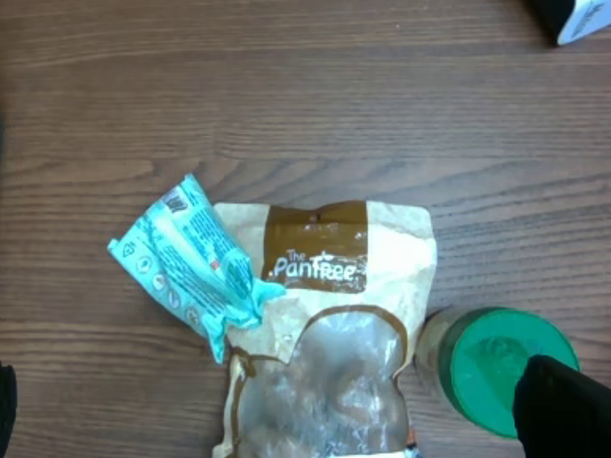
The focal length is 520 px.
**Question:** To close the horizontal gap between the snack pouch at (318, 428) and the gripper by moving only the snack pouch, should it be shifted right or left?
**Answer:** left

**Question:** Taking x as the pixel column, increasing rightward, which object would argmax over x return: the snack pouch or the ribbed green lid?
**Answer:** the ribbed green lid

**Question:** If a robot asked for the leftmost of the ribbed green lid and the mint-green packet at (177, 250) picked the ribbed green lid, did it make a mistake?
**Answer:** yes

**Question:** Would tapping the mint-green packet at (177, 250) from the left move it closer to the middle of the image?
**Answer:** yes

